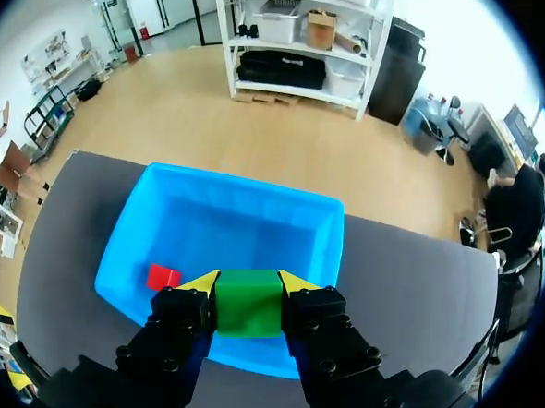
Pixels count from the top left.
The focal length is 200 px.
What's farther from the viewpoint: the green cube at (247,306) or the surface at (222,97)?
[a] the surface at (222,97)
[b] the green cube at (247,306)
a

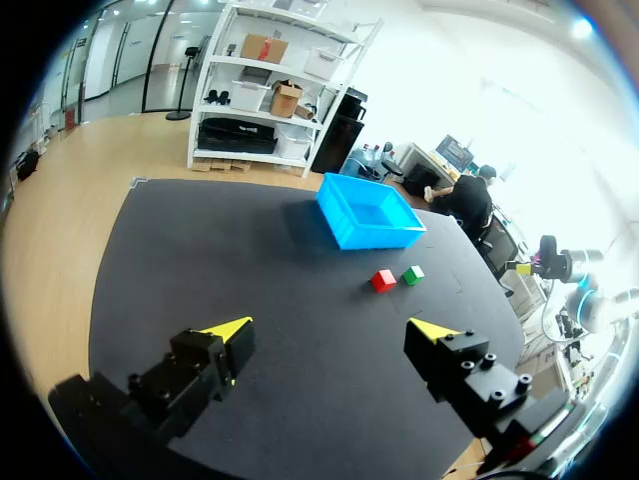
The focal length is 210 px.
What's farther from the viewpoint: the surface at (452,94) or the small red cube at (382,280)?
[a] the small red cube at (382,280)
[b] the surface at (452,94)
b

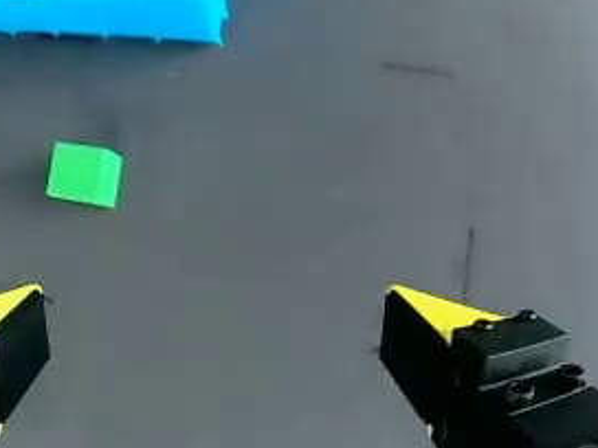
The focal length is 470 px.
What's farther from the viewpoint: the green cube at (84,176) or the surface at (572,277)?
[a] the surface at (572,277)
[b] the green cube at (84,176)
a

